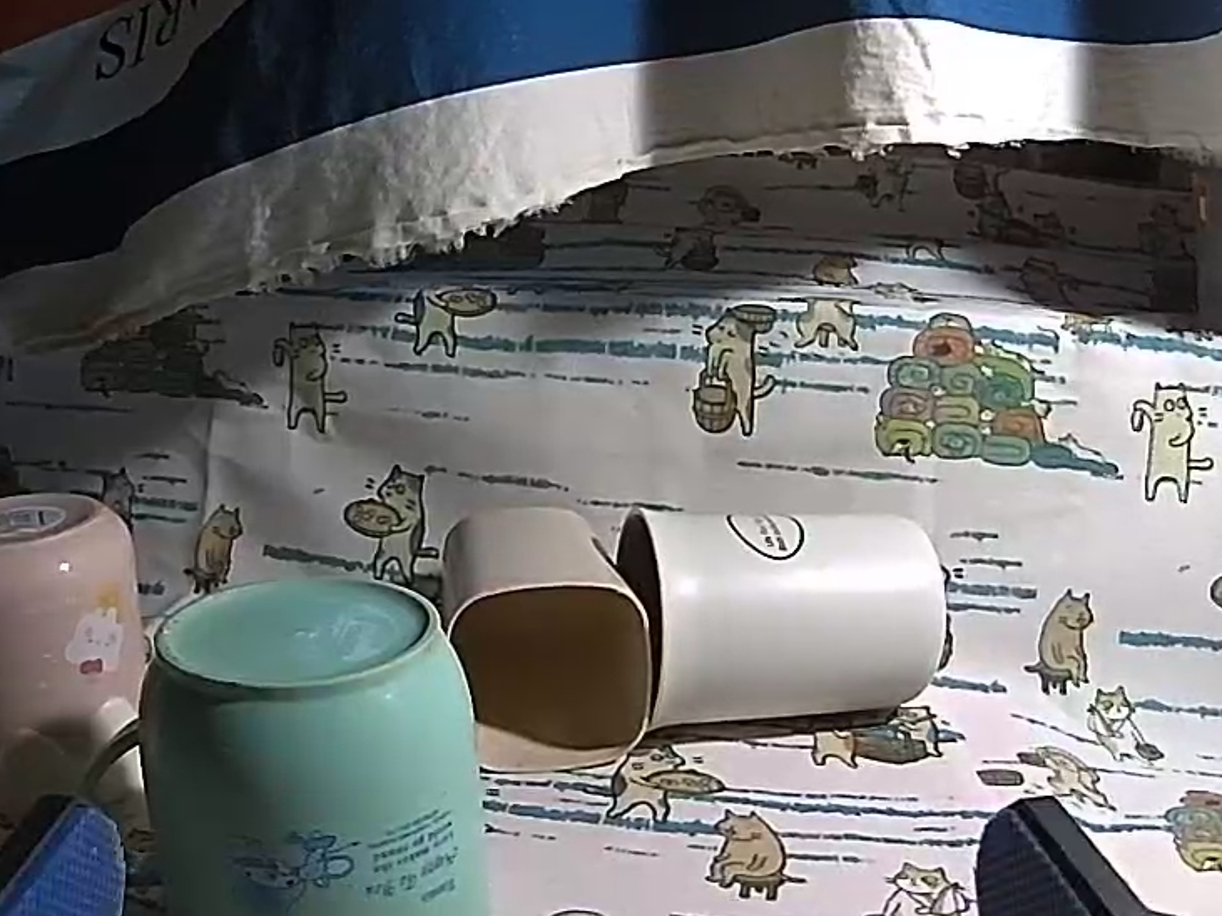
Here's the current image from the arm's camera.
If I tell someone to run a cable straight from the camera to one object, which needs less cable, the green cup at <306, 731> or the white cup at <781, 617>?
Answer:
the green cup
For an observer opposite the camera and looking at it, does the green cup at <306, 731> appear to the right of the beige cup at <549, 632>?
Answer:
yes
Along the camera's left-right direction, which way would the beige cup at <549, 632> have to move to get closer to the white cup at <781, 617>: left or right?
Answer:
right
After rotating the picture a whole turn, is the white cup at <781, 617> on the left or right of the green cup at <306, 731>?
Answer:
right
